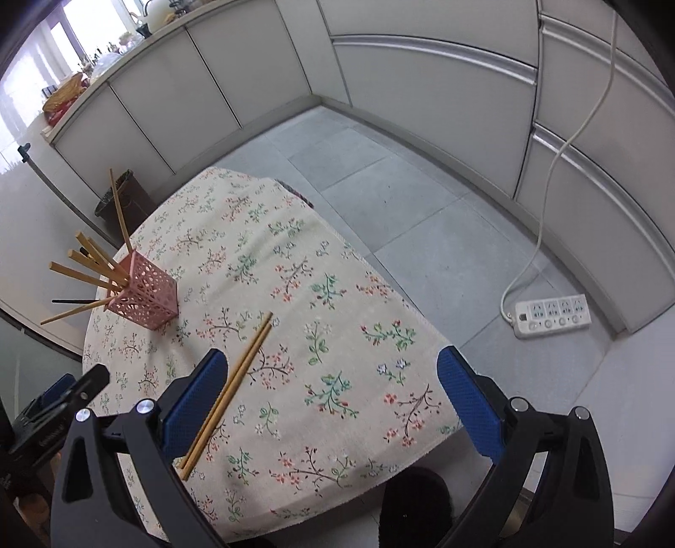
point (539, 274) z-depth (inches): 18.5
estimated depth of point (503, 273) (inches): 19.7
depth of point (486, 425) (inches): 2.5
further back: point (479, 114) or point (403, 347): point (479, 114)
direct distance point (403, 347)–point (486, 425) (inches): 6.8
